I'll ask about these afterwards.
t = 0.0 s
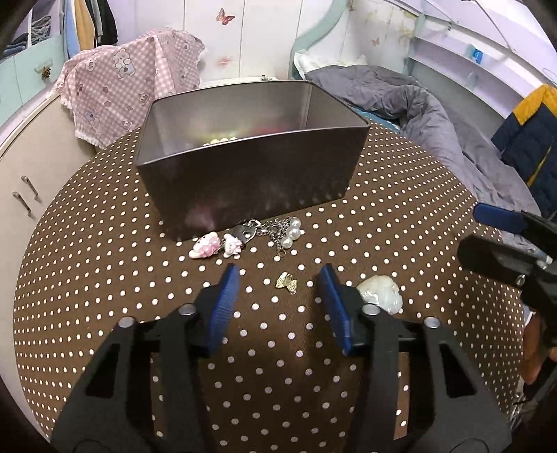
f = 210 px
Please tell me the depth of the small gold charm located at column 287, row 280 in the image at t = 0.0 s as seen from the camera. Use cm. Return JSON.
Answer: {"result_cm": 12}
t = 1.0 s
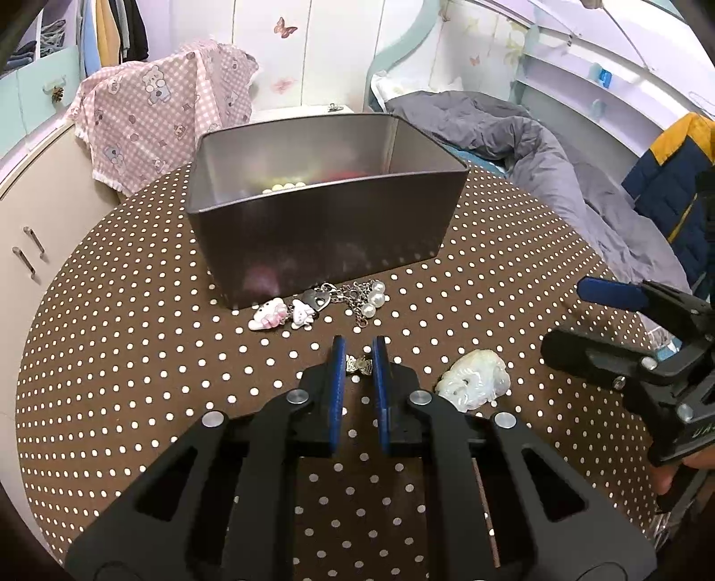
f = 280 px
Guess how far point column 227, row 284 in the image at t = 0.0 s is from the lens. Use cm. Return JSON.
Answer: {"result_cm": 9}
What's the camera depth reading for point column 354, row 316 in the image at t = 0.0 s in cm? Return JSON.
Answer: {"result_cm": 7}
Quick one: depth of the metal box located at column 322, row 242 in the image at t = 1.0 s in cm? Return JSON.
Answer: {"result_cm": 13}
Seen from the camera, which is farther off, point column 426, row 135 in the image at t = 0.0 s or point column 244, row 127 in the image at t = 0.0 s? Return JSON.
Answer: {"result": "point column 426, row 135 in the image at t = 0.0 s"}
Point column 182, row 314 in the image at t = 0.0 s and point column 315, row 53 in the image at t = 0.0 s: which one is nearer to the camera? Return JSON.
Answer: {"result": "point column 182, row 314 in the image at t = 0.0 s"}
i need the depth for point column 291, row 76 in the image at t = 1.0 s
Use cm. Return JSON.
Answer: {"result_cm": 120}
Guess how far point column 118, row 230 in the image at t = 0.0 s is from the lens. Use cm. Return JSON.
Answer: {"result_cm": 13}
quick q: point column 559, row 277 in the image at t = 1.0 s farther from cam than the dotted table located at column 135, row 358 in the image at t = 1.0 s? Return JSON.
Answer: {"result": true}
